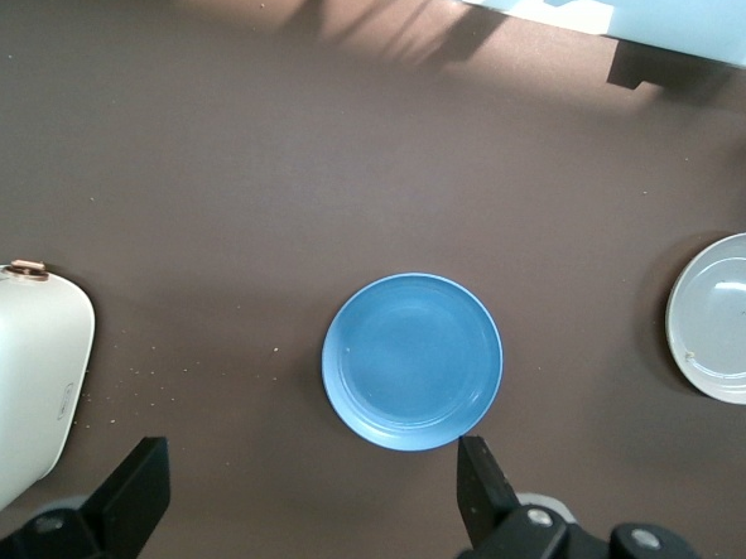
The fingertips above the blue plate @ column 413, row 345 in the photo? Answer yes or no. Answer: No.
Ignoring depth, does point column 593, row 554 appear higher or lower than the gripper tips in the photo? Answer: In the photo, point column 593, row 554 appears lower than the gripper tips.
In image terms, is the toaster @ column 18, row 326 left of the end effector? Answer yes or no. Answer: Yes.
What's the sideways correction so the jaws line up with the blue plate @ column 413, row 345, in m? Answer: Something like 0.085 metres right.
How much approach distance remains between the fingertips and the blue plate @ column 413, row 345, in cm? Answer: 38.5 centimetres.
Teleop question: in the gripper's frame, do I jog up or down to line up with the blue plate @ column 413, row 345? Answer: Move the gripper down.
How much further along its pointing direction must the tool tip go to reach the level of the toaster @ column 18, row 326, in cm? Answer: Estimated 23.3 centimetres.
